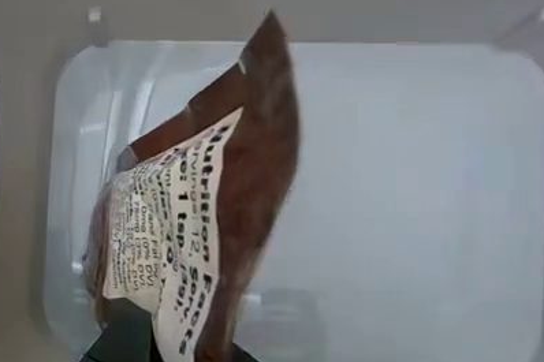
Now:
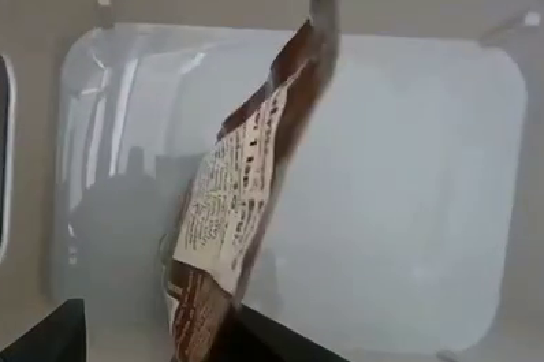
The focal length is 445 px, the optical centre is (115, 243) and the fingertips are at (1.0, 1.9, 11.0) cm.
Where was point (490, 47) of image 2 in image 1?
[507, 49]
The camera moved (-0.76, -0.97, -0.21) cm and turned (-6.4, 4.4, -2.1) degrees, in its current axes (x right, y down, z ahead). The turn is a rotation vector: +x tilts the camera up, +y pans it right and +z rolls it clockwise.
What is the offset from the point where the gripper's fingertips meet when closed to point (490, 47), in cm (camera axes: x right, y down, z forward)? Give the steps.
In image 1: (507, 49)
Lens distortion: small
Without the rotation = (507, 49) rotated by (6.4, -4.4, 2.1) degrees = (476, 16)
Parallax in y = 16 - 47 = -31 px
Pixels from centre = 16 - 243 = -227 px
Depth = (focal length * move down - pixels from centre * move ahead) / parallax = (445 * (-0.97) - (-227) * (-0.21)) / (-31) = (-431.65 - 47.67) / (-31) = -479.32 / (-31) = 15.5 cm
Right of the camera: about 13.2 cm
Down from the camera: about -7.0 cm
Offset = (right, down, depth) - fingertips = (13.2, -7.0, 15.5) - (1.0, 1.9, 11.0) = (12.2, -8.9, 4.5) cm
Would the fingertips close on that exact spot? no
